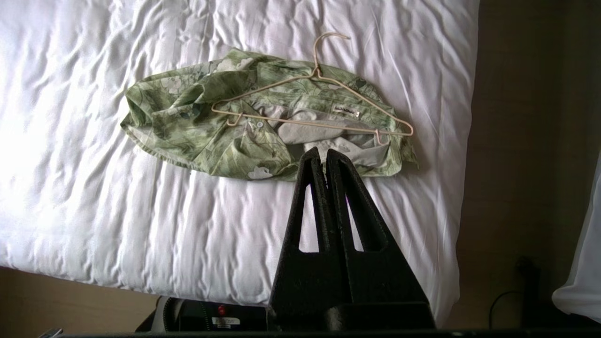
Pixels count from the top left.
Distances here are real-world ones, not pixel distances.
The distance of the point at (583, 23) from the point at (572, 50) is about 13.9 cm.
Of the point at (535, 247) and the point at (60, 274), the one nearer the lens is the point at (60, 274).
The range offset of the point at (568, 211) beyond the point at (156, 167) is 51.9 cm.
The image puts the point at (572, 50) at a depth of 128.4 cm.
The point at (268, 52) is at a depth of 66.2 cm.
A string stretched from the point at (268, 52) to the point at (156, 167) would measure 35.2 cm.
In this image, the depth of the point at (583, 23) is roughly 130.0 cm.
